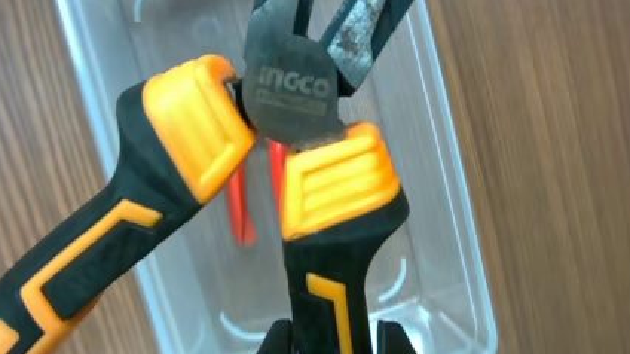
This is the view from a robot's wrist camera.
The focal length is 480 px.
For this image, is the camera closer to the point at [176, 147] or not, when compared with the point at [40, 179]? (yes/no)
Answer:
Yes
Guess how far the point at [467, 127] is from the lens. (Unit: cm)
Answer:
The point at [467, 127] is at a depth of 37 centimeters.
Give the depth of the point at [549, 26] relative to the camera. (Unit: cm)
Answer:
Relative to the camera, the point at [549, 26] sits at a depth of 38 centimeters.
